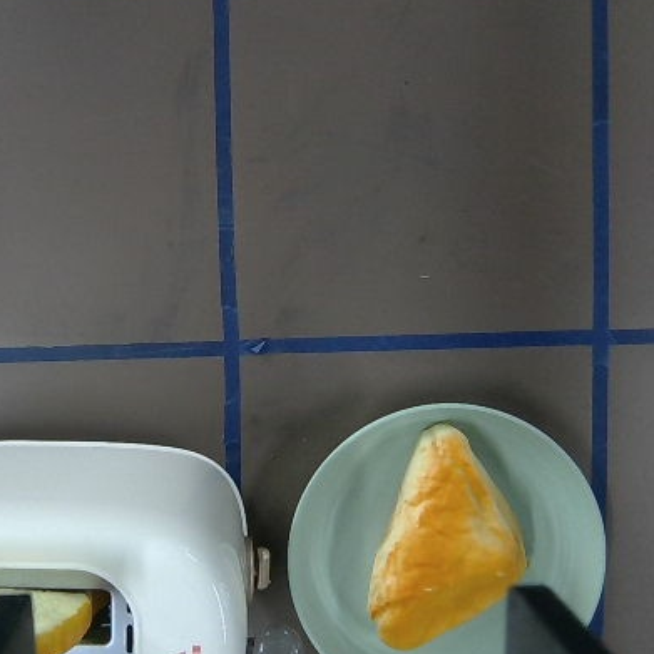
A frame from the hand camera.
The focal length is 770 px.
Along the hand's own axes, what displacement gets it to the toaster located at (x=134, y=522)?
Left by 4.7 cm, down by 5.1 cm and forward by 19.7 cm
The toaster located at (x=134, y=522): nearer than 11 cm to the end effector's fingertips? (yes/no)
No
